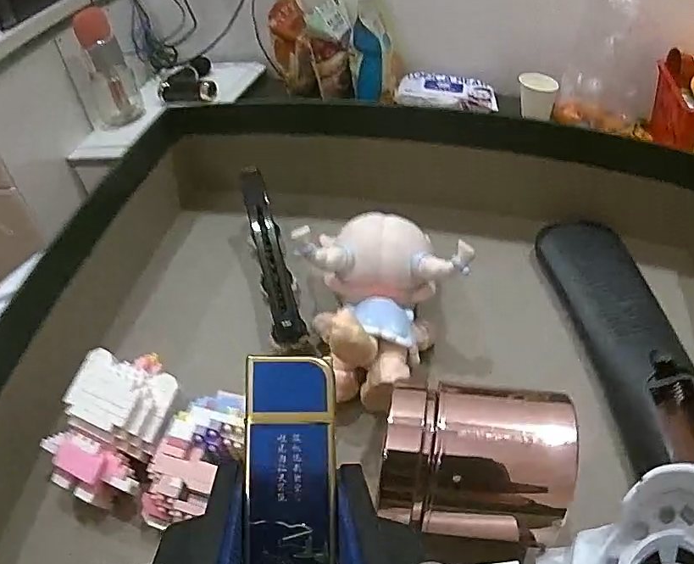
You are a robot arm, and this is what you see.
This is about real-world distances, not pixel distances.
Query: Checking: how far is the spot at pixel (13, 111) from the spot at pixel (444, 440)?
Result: 98.5 cm.
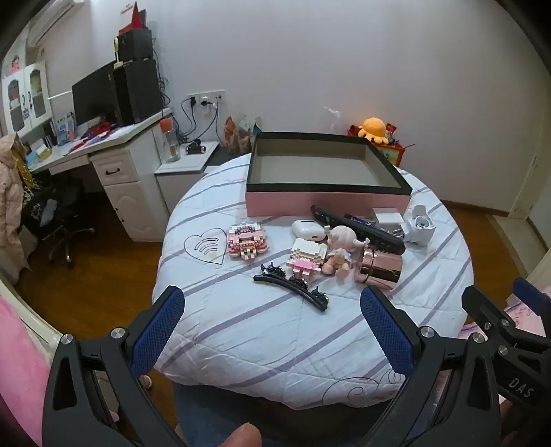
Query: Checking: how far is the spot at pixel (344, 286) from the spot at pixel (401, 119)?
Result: 138.2 cm.
